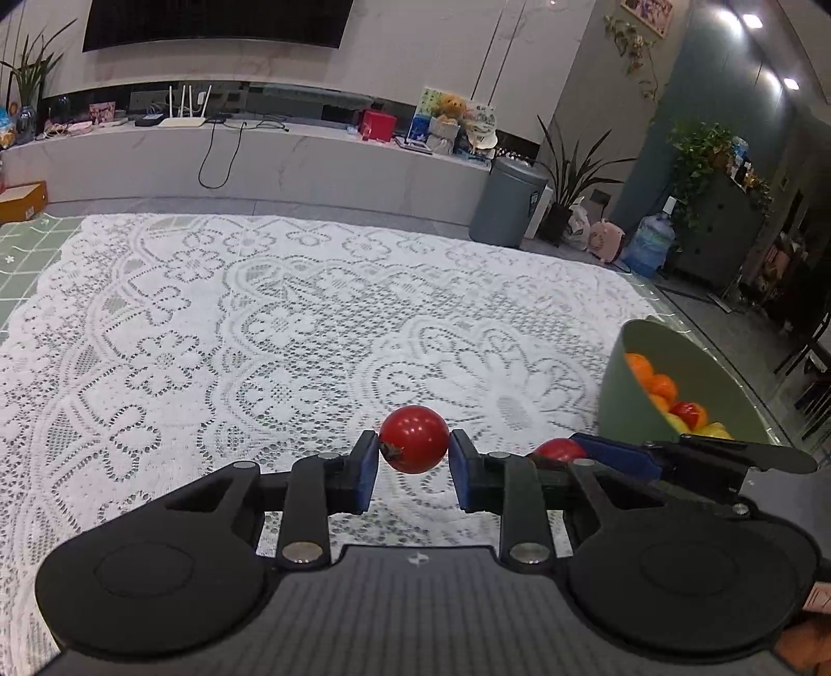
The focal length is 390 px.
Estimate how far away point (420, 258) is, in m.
0.475
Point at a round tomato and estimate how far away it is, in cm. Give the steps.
Location: (414, 440)
Endpoints: (413, 405), (413, 474)
Span in pixels = 474 - 405 = 69 px
True span ≈ 2.9 cm
Distance from the camera = focal length · true span / span in pixels = 390 · 2.9 / 69 = 16.4 cm
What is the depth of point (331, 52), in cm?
132.8
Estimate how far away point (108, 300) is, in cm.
26.7
